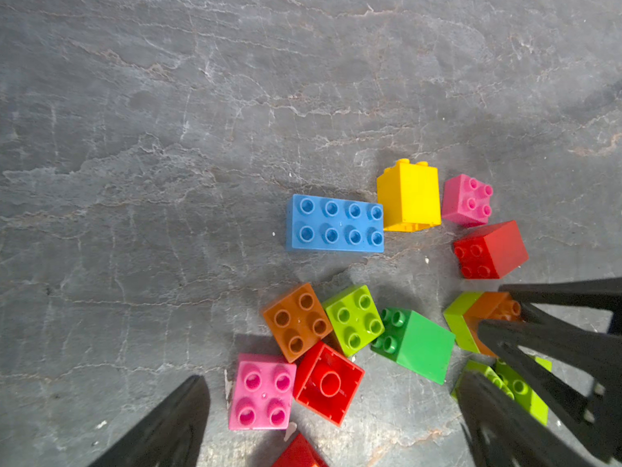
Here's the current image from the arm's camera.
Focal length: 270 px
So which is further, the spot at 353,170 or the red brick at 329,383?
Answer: That would be the spot at 353,170.
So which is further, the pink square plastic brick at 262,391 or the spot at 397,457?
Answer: That would be the spot at 397,457.
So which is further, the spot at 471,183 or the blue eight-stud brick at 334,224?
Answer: That would be the spot at 471,183.
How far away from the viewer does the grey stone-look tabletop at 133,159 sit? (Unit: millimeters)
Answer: 164 mm from the camera.
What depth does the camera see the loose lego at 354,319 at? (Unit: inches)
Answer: Somewhere near 6.7 in.
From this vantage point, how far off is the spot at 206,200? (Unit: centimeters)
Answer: Roughly 17.2 cm from the viewpoint.
